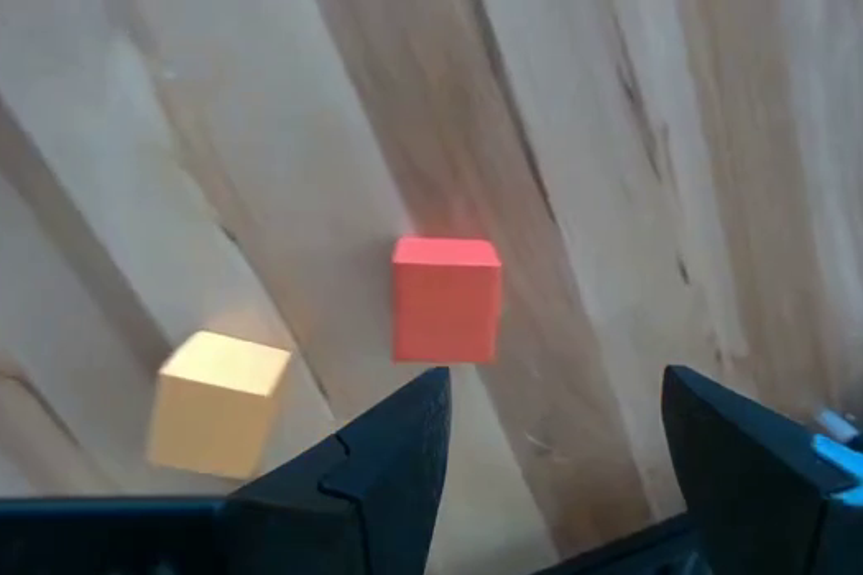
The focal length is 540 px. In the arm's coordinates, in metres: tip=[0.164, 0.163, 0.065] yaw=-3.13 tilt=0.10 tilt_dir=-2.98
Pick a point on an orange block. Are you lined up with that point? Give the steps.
Orange block: pixel (444, 268)
Going straight down, the gripper lands at: (522, 280)
Gap right in the image ≈ -0.025 m
Gap up in the image ≈ 0.013 m
Image right, in the arm's axes = (cos(yaw), sin(yaw)) = (cos(-3.13), sin(-3.13)) = (-1.000, -0.012)
Image up, in the arm's axes = (-sin(yaw), cos(yaw)) = (0.012, -1.000)
Move = gap right · image right + gap up · image up = -0.025 · (-1.000, -0.012) + 0.013 · (0.012, -1.000) = (0.025, -0.013) m
Target = tip + move = (0.164, 0.163) + (0.025, -0.013) = (0.189, 0.150) m
Length of the move = √(0.025² + (-0.013)²) = 0.028 m
Lined up (within 0.02 m)? 0.028 ≥ 0.02, so no
